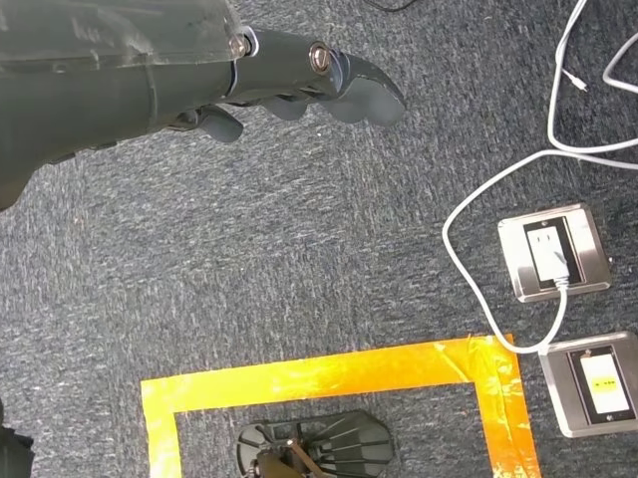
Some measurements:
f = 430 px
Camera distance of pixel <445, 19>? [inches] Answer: 25.5 in
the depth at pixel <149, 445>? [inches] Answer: 28.3 in
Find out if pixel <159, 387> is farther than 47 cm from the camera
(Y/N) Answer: Y
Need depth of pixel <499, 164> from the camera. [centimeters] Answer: 60.9 cm
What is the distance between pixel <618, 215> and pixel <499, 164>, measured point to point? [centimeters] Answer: 15.8 cm
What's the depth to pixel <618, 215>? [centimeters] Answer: 57.0 cm
